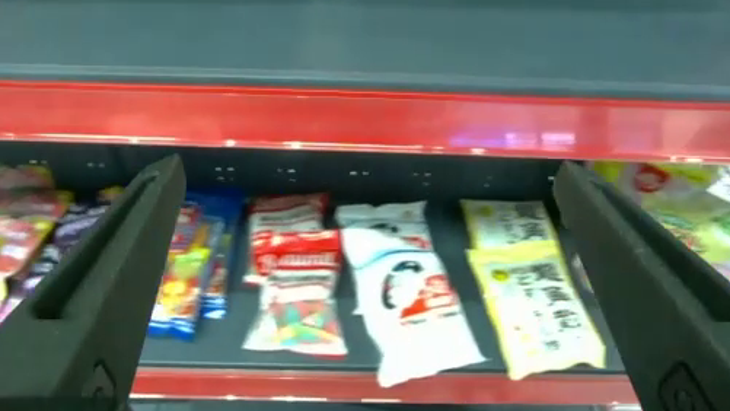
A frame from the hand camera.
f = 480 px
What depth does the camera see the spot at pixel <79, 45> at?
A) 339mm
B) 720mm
A
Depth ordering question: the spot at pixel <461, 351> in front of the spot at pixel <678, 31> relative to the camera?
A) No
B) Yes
A
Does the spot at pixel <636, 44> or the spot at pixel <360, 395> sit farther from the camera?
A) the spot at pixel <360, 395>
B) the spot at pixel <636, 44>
A
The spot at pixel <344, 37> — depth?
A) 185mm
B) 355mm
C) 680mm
B
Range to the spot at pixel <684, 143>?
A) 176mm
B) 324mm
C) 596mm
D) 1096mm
B
